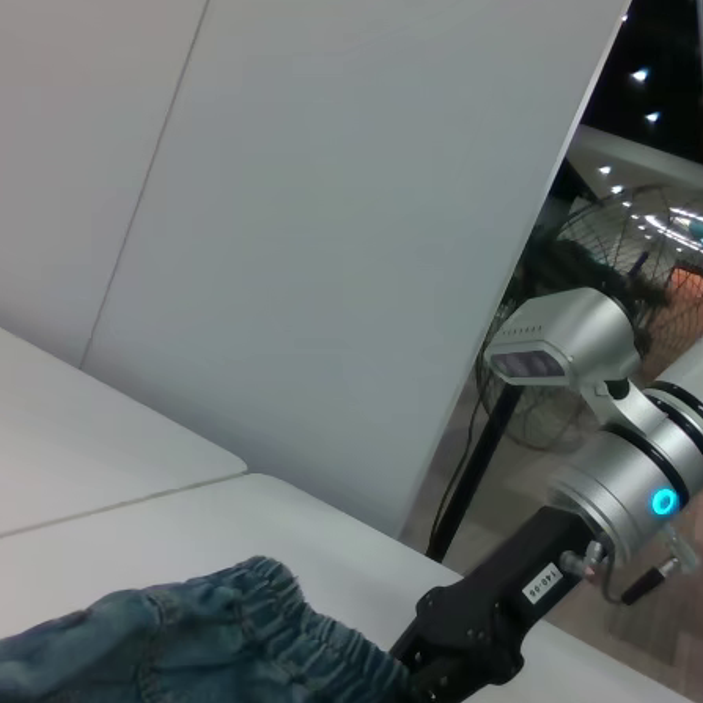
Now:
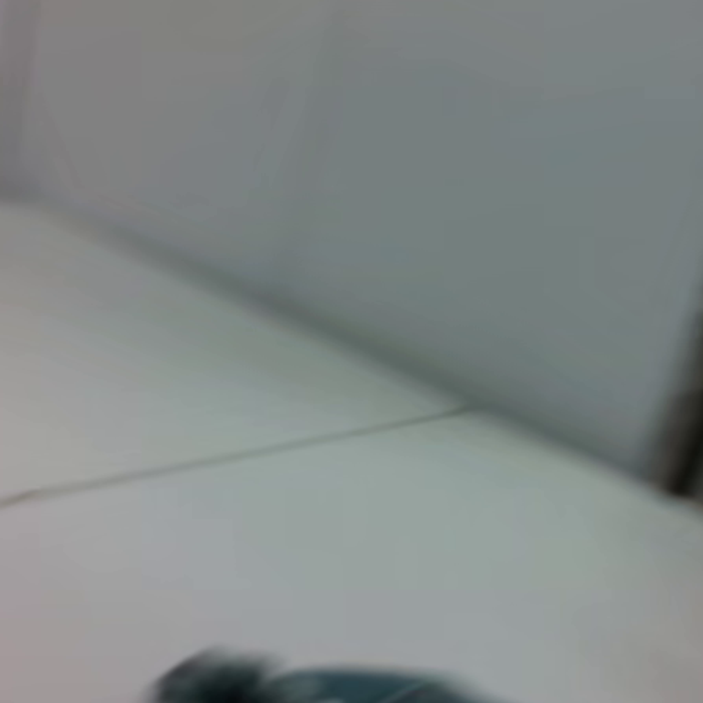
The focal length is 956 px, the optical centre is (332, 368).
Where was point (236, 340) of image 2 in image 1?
[8, 417]
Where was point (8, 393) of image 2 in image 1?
out of view
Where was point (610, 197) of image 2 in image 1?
[354, 294]
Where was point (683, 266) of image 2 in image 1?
[412, 356]
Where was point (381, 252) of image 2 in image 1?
[153, 328]
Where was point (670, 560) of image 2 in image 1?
[386, 618]
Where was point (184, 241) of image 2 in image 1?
out of view
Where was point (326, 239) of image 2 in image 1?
[100, 313]
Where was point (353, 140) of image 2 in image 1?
[128, 224]
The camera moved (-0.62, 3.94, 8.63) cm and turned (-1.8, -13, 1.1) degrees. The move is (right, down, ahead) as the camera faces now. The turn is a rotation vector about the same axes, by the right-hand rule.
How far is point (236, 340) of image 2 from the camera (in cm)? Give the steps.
Same point in image 1: (8, 417)
Lens distortion: small
Without the rotation = (8, 417) rotated by (1.8, 13, -1.1) degrees = (237, 389)
Shift in y = 389 - 340 = 49 px
Pixels from centre = 389 - 368 = 21 px
Depth = (focal length * move down - pixels from centre * move ahead) / shift = (956 * 3.94 - 21 * 8.63) / 49 = (3766.64 - 181.23) / 49 = 3585.41 / 49 = 73.2 cm
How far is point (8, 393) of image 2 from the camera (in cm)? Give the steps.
Same point in image 1: out of view, so can't triangulate
Depth by eye ≈ 50.3 cm
